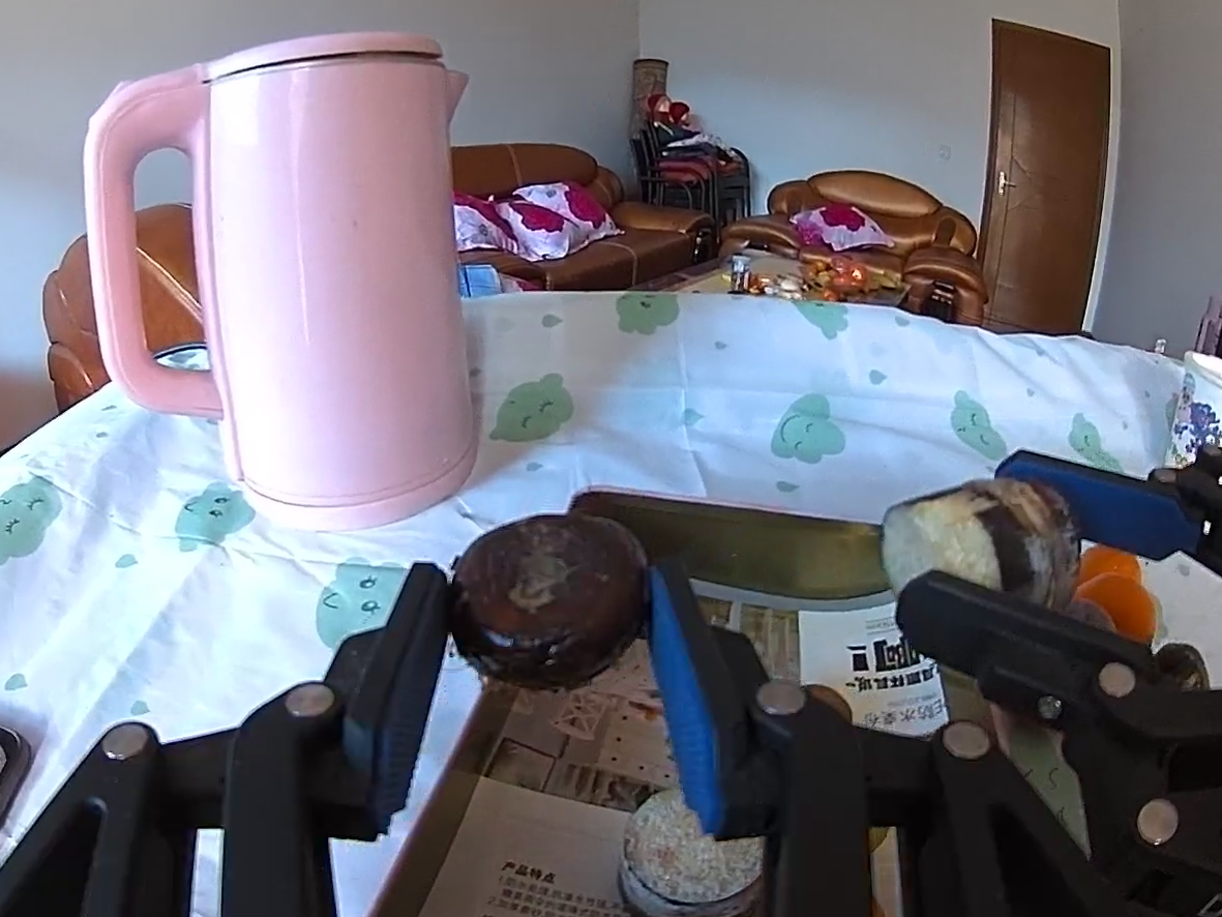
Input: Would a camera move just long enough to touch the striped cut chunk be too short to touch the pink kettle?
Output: yes
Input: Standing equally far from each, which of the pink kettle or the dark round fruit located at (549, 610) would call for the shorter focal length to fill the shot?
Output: the pink kettle
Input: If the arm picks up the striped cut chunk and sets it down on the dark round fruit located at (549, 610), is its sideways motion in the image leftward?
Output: yes
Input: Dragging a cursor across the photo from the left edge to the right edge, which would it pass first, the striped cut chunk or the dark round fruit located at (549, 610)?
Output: the dark round fruit
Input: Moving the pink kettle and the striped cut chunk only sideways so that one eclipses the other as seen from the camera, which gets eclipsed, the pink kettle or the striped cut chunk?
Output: the pink kettle
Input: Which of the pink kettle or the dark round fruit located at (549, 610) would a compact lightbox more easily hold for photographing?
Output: the dark round fruit
